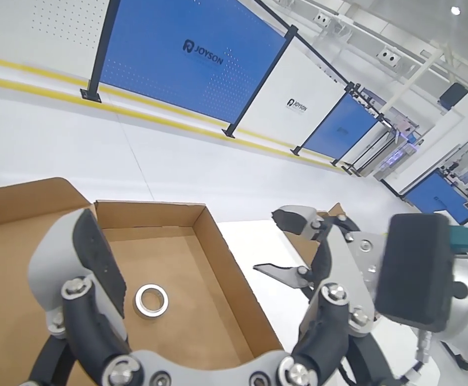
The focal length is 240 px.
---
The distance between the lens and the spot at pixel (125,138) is 173.9 cm.
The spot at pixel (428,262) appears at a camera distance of 13.8 cm.
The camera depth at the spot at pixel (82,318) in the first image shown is 6.4 cm.
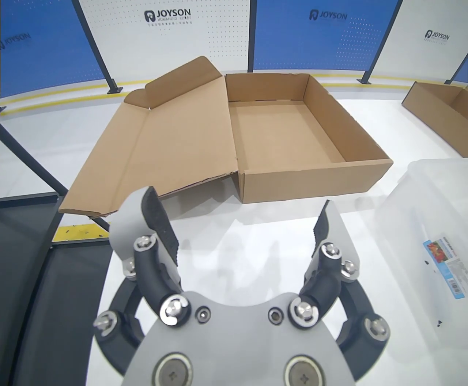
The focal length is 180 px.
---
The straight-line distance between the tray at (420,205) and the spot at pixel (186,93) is 48.1 cm.
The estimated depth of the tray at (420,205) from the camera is 17.8 cm.
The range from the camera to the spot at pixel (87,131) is 139.1 cm.
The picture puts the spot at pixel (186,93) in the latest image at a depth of 42.2 cm.
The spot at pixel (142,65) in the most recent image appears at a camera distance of 181.6 cm.
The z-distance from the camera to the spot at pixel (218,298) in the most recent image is 19.6 cm.
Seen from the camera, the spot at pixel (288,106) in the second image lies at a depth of 44.1 cm.
